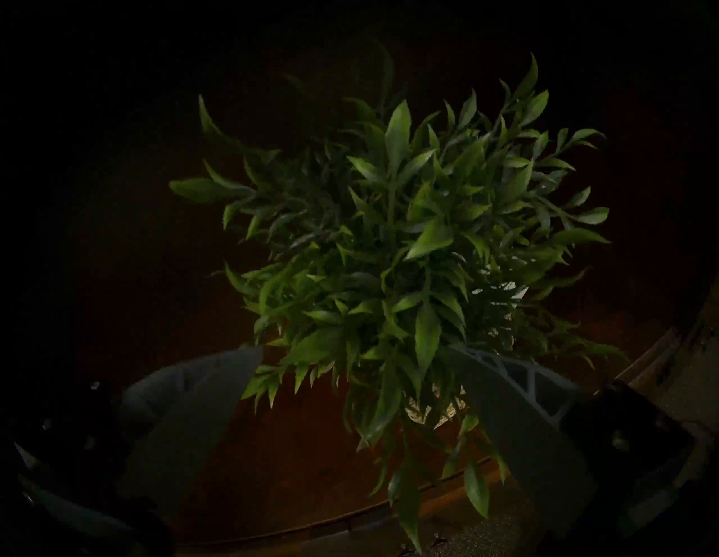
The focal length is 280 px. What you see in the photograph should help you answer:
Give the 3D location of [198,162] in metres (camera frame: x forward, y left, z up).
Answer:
(0.301, 0.184, 0.134)

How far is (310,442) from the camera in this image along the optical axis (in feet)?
1.002

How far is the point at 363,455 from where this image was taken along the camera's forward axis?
0.274 metres

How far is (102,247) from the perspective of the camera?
318 mm

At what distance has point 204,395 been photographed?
0.076 m

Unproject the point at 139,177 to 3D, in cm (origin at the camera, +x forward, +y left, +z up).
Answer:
(29.4, 26.1, 12.0)

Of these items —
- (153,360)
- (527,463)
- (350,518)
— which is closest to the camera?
(527,463)

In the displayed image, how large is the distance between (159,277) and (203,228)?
104 mm

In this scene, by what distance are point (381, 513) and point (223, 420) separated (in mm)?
244

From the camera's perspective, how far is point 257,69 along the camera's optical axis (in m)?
0.266

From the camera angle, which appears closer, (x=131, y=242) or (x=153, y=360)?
(x=131, y=242)

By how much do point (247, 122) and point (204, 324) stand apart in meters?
0.302

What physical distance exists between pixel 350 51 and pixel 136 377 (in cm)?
62.2

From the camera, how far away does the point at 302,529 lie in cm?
23.9

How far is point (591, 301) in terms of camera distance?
0.286 m

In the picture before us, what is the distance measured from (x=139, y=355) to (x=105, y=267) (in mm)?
179

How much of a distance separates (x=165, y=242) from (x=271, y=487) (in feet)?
1.075

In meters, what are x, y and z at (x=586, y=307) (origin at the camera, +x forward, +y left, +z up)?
(0.285, -0.272, -0.036)

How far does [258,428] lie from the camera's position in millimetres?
344

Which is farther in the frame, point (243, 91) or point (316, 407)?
point (316, 407)

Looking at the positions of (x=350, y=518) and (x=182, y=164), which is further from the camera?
(x=182, y=164)

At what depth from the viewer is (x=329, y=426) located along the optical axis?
312mm

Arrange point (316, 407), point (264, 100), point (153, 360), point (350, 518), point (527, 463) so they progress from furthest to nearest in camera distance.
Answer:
point (153, 360) → point (316, 407) → point (264, 100) → point (350, 518) → point (527, 463)
